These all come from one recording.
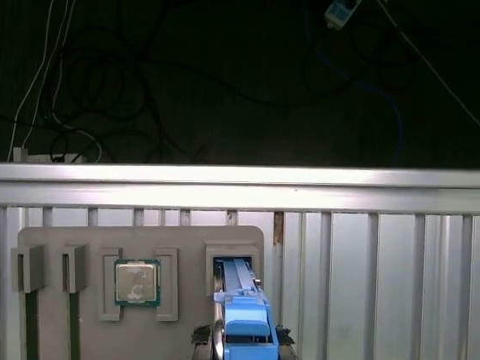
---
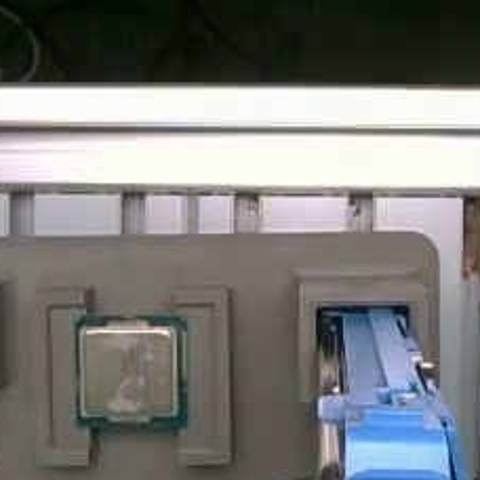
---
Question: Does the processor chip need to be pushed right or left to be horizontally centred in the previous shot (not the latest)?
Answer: right

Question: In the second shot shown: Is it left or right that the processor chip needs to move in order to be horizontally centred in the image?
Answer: right

